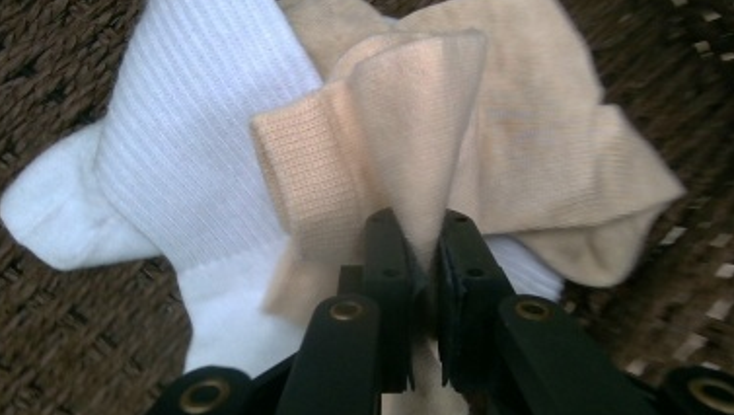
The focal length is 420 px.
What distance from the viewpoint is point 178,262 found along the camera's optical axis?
13.0 cm

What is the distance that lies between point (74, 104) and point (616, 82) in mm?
202

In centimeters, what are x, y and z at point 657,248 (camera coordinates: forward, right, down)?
(16.9, 11.9, 1.7)

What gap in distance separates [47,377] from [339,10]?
14.7 cm

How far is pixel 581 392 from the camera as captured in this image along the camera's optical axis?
0.168ft

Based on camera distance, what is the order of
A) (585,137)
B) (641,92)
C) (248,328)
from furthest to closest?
(641,92) > (585,137) > (248,328)

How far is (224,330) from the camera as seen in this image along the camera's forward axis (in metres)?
0.121

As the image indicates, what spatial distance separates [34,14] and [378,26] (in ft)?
0.379

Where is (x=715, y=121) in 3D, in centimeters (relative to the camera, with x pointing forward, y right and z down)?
(17.6, 14.9, -3.7)

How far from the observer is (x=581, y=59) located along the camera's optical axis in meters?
0.140

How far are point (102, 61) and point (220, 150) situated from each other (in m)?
0.065

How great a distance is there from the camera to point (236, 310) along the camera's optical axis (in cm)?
12.5

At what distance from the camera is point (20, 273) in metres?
0.138

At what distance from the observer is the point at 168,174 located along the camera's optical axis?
118mm

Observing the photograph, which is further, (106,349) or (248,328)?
(106,349)

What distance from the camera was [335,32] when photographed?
113 mm

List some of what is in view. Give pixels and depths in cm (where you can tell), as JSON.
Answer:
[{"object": "white ribbed sock", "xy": [197, 129], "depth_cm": 11.5}, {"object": "beige sock", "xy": [421, 108]}]

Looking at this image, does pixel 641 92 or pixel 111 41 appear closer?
pixel 111 41
